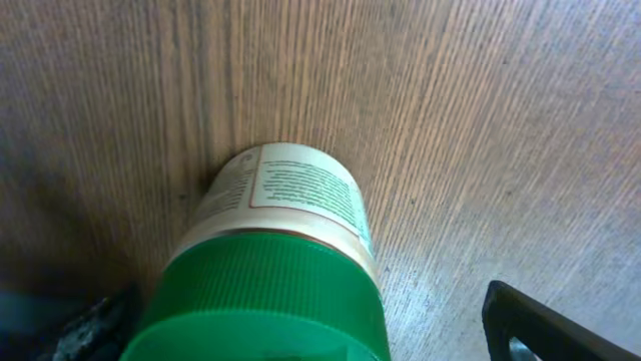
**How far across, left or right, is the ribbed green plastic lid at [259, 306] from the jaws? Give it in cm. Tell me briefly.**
Estimate: 1 cm left.

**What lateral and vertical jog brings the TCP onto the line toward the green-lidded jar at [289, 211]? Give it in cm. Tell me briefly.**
Needs 1 cm left and 3 cm up to point at the green-lidded jar at [289, 211].

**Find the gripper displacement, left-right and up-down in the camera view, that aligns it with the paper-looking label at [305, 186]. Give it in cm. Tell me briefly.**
Needs 0 cm left and 3 cm up to point at the paper-looking label at [305, 186].

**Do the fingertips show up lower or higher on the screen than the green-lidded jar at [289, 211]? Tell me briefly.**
In the picture, the fingertips appear lower than the green-lidded jar at [289, 211].

